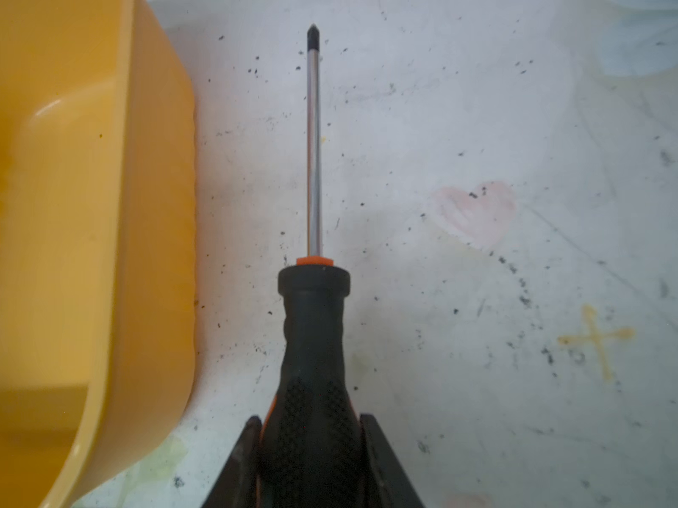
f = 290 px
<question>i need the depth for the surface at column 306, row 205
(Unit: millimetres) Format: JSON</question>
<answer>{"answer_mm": 153}</answer>
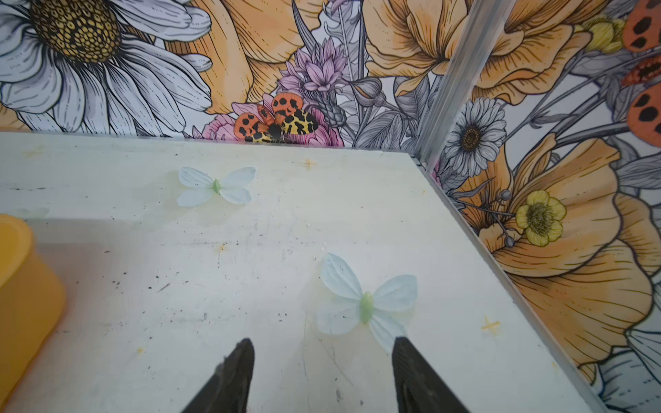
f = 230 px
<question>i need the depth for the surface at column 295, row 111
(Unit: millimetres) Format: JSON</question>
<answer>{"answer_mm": 417}</answer>
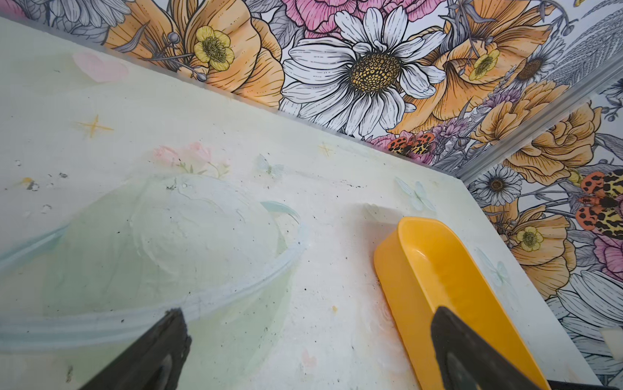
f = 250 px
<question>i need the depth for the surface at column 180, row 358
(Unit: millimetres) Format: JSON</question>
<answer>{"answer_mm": 92}</answer>
